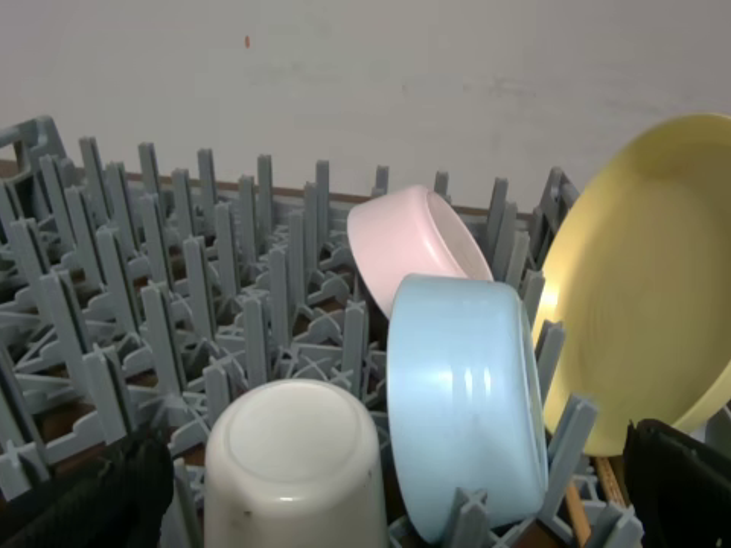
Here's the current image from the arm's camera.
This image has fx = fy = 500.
### The spot at pixel (584, 264) to the spot at pixel (43, 335), how far in cm?
Approximately 37.7 cm.

### Where along the depth axis is the spot at pixel (573, 315), counting from the camera in cm?
Approximately 32.1 cm.

### Tell me the distance between the camera and the spot at pixel (538, 32). Use cm.
Approximately 51.1 cm.

### What's nearer the camera in this picture, the spot at pixel (188, 86) or the spot at pixel (584, 264)?
The spot at pixel (584, 264).

### Camera distance of the spot at pixel (679, 360) in cm?
Approximately 22.5 cm.

### Looking at this photo, what's the depth of the spot at pixel (145, 122) in cm?
Approximately 61.1 cm.

### the depth at the spot at pixel (43, 335) in cm?
Approximately 35.6 cm.

